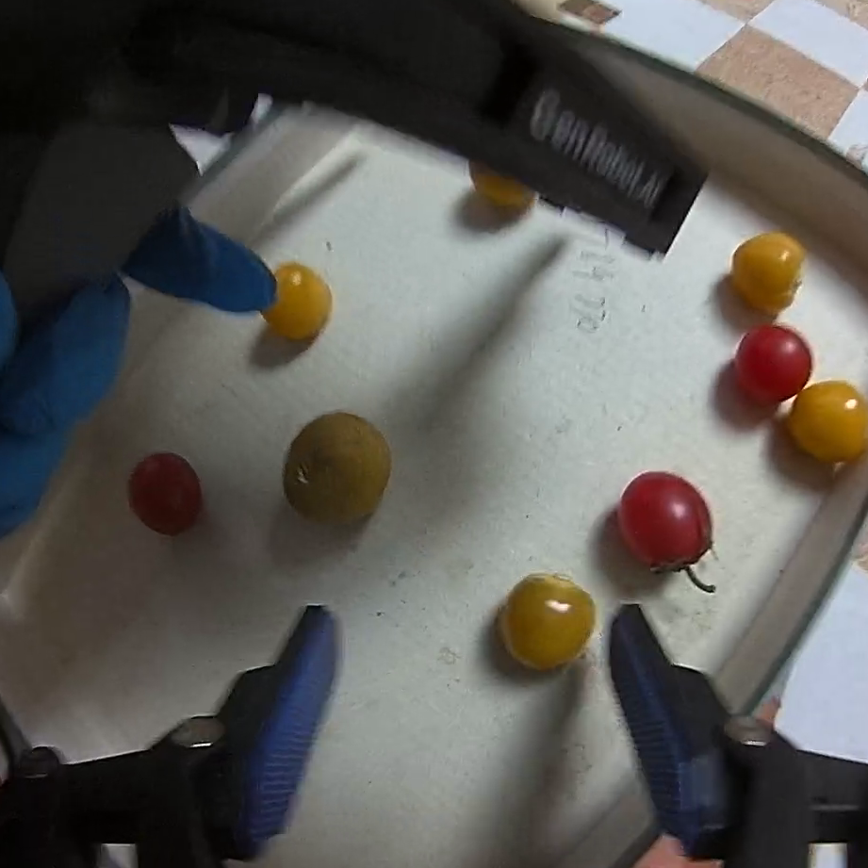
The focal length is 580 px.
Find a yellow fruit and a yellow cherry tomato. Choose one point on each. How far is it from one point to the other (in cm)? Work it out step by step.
Yellow fruit: pixel (544, 622), depth ≈ 12.5 cm
Yellow cherry tomato: pixel (827, 418), depth ≈ 12.6 cm
Difference in the image plane ≈ 8.7 cm
Depth difference = 12.6 - 12.5 = 0.1 cm
Distance = √(difference in the image plane² + depth difference²) = √(8.7² + 0.1²) = 8.7 cm
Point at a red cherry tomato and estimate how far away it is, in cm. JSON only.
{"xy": [162, 486], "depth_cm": 14.4}
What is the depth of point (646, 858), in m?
0.125
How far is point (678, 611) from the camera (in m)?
0.137
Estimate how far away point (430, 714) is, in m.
0.139
